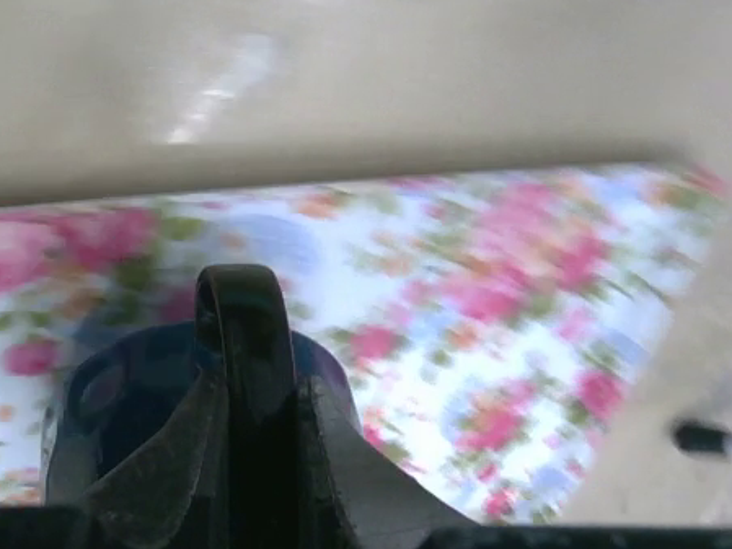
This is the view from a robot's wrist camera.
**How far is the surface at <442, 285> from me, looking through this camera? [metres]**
0.267 metres.

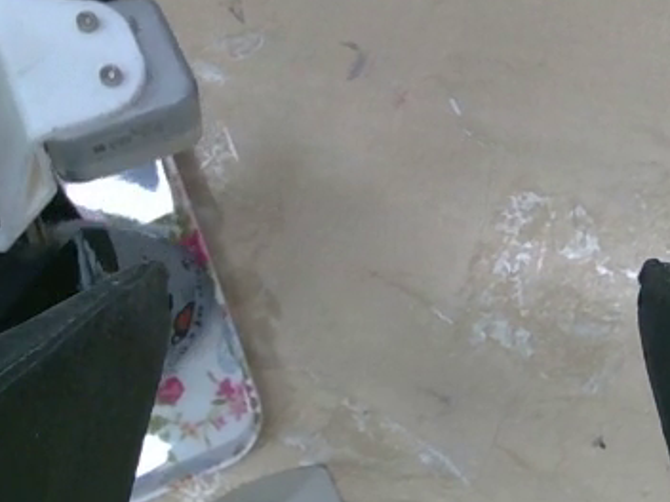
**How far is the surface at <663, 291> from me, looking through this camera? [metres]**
0.133 metres.

